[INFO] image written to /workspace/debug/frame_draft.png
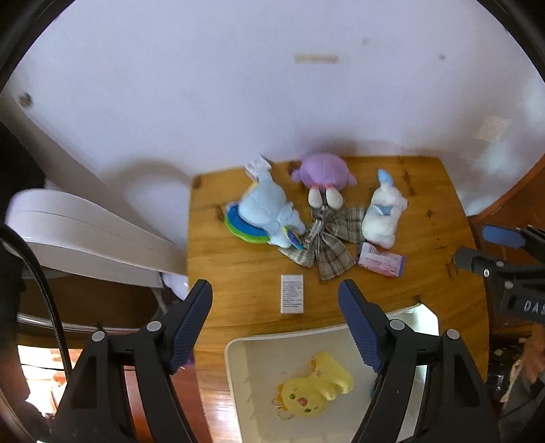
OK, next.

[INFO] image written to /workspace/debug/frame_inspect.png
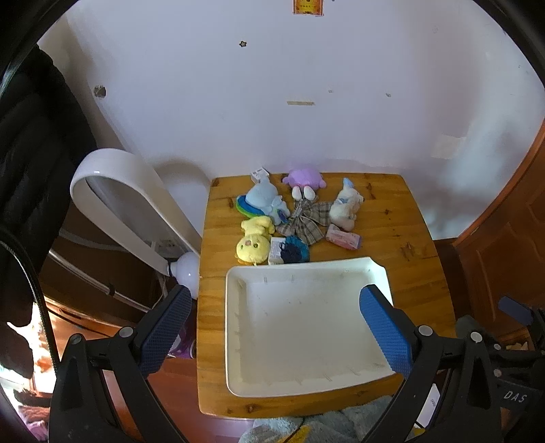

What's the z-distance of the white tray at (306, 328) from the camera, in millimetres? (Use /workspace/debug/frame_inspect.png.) Approximately 371 millimetres.
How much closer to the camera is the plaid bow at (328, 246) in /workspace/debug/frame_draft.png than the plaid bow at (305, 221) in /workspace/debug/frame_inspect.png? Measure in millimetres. 130 millimetres.
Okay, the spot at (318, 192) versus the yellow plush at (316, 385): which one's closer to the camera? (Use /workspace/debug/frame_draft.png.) The yellow plush at (316, 385).
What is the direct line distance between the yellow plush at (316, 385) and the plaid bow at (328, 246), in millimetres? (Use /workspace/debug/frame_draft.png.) Approximately 225 millimetres.
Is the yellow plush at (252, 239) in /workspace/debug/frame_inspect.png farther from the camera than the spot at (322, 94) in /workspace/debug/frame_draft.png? Yes.
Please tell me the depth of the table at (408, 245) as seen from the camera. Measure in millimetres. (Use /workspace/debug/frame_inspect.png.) Approximately 433 millimetres.
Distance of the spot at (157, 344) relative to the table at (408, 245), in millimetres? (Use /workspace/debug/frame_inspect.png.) Approximately 529 millimetres.
